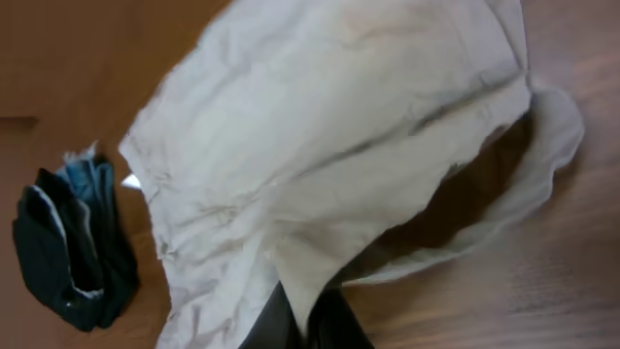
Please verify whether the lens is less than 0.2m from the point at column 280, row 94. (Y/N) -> N
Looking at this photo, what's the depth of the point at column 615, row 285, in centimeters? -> 22.0cm
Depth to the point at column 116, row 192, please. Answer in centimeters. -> 61.1cm
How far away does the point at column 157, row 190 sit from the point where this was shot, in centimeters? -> 48.7cm
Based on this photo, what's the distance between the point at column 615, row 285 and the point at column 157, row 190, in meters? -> 0.504m
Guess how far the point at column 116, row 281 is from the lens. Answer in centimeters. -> 55.7cm
